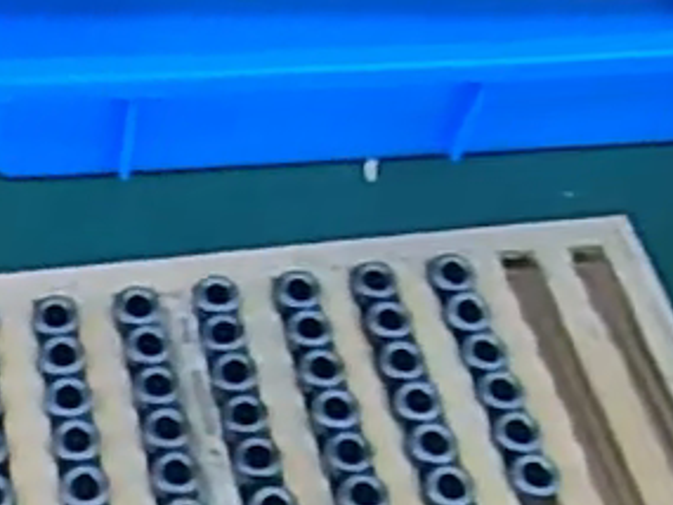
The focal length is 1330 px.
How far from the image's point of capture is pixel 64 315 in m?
0.48

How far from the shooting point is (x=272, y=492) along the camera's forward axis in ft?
1.49

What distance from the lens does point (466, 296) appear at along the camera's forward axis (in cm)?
51.8

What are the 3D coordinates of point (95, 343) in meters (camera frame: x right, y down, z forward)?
(-0.088, 0.033, 0.480)

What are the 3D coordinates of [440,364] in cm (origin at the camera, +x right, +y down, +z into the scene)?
(3.6, 4.1, 50.1)

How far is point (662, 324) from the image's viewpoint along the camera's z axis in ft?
1.76

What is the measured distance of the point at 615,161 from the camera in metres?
0.62

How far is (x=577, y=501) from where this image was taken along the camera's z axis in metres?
0.48

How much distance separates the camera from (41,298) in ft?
1.59

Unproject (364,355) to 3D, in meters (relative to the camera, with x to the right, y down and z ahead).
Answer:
(0.009, 0.038, 0.497)

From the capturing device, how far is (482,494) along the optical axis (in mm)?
471

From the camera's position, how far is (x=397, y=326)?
506 millimetres
